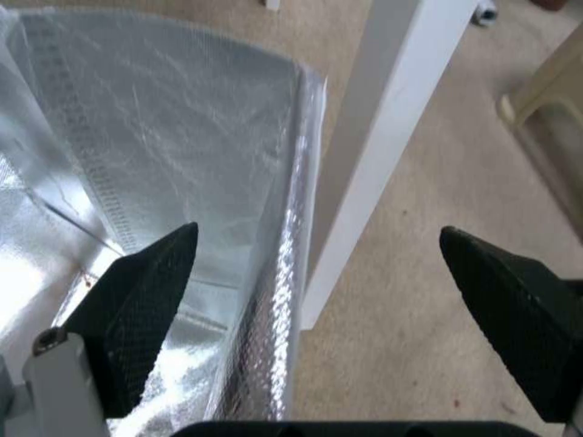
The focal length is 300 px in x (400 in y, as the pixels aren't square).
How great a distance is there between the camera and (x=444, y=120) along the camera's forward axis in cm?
56.4

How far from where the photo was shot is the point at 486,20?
0.802 m

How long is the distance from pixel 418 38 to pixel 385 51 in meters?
0.017

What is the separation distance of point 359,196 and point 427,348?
256 millimetres

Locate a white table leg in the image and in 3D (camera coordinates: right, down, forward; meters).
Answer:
(389, 122), at (0.045, -0.035, 0.138)

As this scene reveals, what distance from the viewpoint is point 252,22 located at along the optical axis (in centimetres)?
59.7

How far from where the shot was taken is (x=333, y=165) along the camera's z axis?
0.185 m

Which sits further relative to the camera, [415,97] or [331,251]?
[331,251]

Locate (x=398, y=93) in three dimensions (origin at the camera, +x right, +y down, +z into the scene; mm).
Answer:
(46, -42, 130)

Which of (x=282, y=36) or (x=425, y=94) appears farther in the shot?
(x=282, y=36)

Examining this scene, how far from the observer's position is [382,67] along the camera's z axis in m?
0.134

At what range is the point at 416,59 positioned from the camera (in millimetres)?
121

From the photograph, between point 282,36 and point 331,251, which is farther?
point 282,36

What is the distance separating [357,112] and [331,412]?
242 millimetres

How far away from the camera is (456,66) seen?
66.5cm

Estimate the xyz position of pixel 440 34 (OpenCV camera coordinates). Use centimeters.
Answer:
(5.8, -5.5, 11.5)

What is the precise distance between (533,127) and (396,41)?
0.673m

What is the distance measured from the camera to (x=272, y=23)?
605mm
